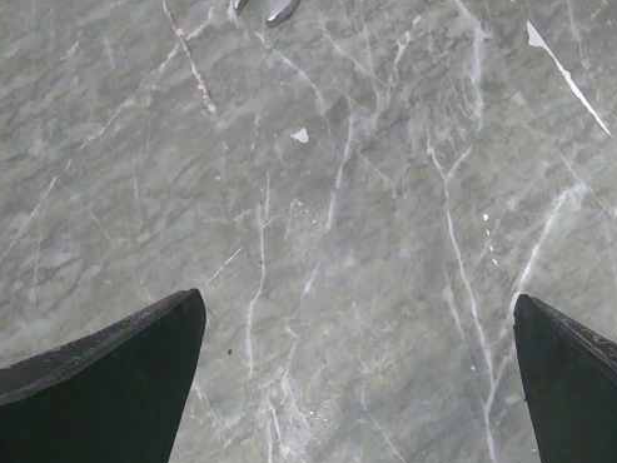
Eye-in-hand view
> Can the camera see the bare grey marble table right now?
Yes
